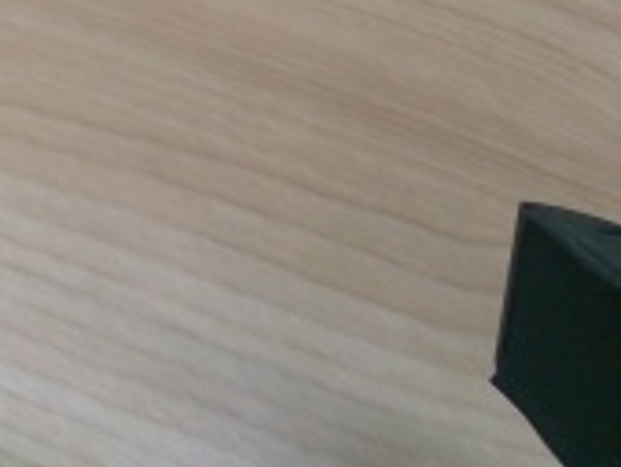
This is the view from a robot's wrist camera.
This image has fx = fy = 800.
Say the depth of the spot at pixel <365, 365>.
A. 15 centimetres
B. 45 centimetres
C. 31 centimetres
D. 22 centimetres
A
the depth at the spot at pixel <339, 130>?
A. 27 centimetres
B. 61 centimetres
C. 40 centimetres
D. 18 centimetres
D
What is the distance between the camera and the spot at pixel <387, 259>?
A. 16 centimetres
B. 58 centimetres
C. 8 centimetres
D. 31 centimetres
A
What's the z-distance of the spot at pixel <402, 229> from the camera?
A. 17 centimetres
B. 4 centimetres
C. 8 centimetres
A
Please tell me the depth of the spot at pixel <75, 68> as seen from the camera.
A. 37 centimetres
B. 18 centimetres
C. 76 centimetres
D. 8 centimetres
B
